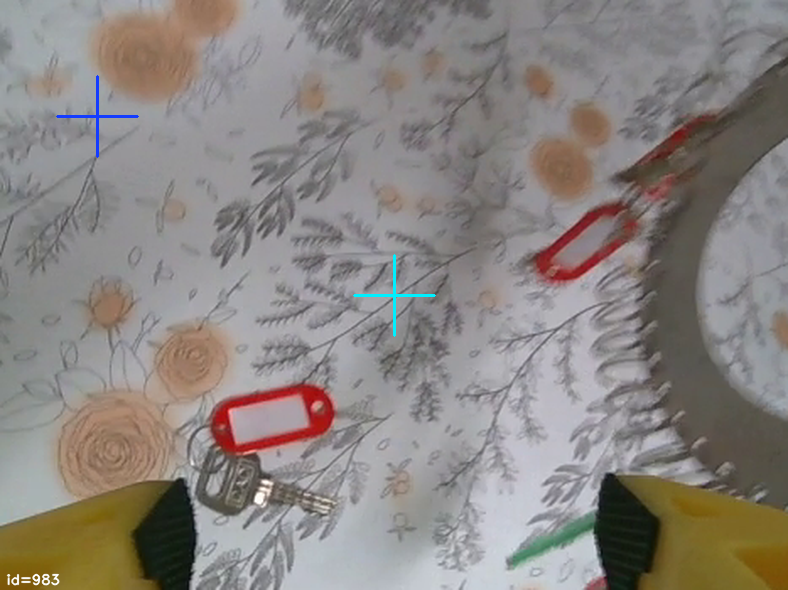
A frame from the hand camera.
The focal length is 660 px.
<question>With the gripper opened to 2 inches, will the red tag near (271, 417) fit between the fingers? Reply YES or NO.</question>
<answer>YES</answer>
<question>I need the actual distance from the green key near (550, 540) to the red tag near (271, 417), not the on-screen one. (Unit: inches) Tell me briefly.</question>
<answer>The distance from the green key near (550, 540) to the red tag near (271, 417) is 5.3 inches.</answer>
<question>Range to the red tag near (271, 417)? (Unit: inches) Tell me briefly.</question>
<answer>The camera is separated from the red tag near (271, 417) by 10.2 inches.</answer>
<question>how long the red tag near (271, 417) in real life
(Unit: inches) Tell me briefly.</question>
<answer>The maximum extent of the red tag near (271, 417) is roughly 1.9 inches.</answer>
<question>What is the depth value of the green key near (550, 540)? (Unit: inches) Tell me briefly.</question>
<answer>From where the picture was taken, the green key near (550, 540) is about 11.2 inches away.</answer>
